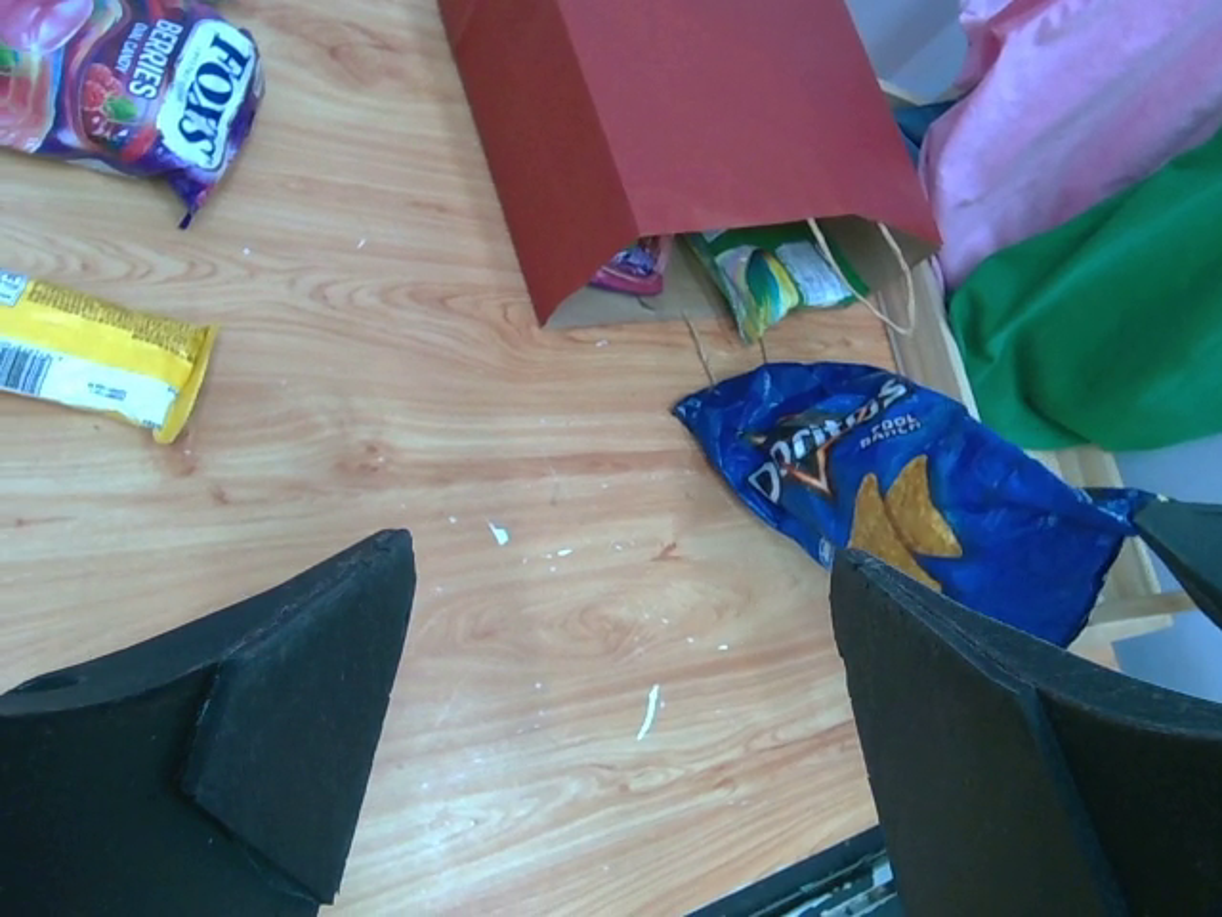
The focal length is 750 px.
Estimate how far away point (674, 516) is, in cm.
49.9
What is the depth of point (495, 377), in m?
0.460
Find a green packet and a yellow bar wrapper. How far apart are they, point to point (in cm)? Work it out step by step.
Green packet: pixel (774, 272), depth ~ 57.3 cm
Yellow bar wrapper: pixel (83, 352), depth ~ 32.8 cm
Difference in the image plane ~ 37.0 cm
Depth difference = 57.3 - 32.8 = 24.5 cm
Straight-line distance = sqrt(difference in the image plane**2 + depth difference**2) = sqrt(37.0**2 + 24.5**2) = 44.4 cm
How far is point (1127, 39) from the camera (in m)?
0.531
